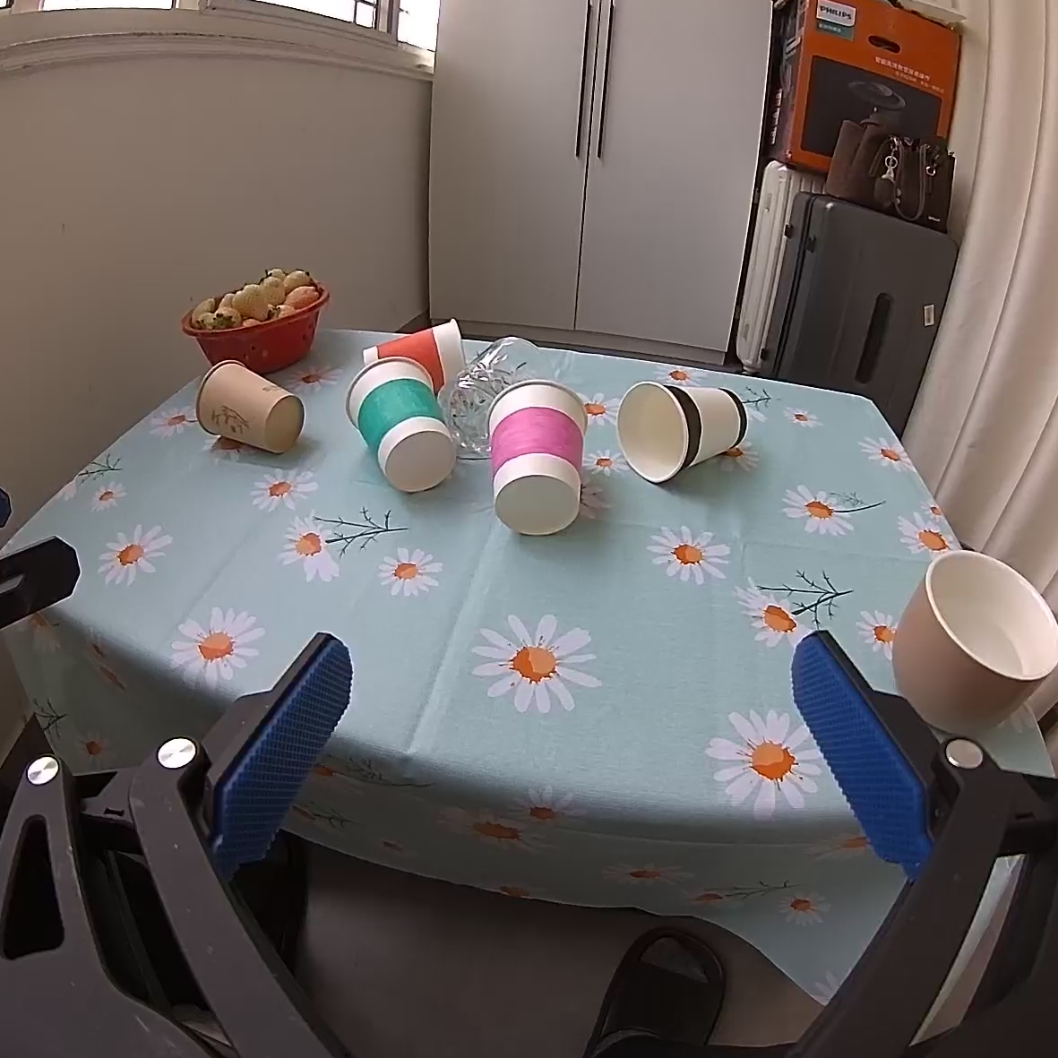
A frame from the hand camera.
- Planning a pinch grasp on the pink-sleeved cup located at <537, 421>: how wide is it, in inches?
- My estimate is 2.3 in.
- Report the depth value at the pink-sleeved cup located at <537, 421>. In inches, please.
- That's 14.3 in.
- The green-sleeved cup located at <392, 408>: how wide, in inches?
- 2.3 in wide.
- Tell me how far it is between the green-sleeved cup located at <392, 408> and the beige cup located at <238, 405>. In inches, please.
- Estimated: 5.9 in.
